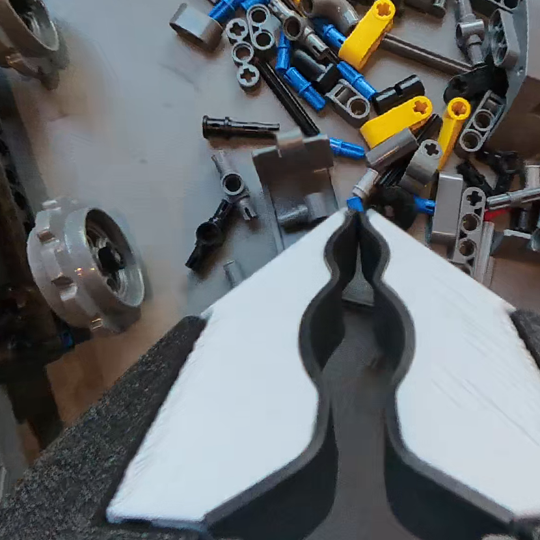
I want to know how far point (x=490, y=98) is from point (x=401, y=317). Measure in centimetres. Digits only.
10.3
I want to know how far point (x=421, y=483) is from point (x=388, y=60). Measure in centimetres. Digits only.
14.5
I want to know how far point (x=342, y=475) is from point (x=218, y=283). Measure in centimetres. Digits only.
7.1
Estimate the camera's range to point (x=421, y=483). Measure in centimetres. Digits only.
6.7
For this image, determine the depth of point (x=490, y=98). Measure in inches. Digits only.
6.3
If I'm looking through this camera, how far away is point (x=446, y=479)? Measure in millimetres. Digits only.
65
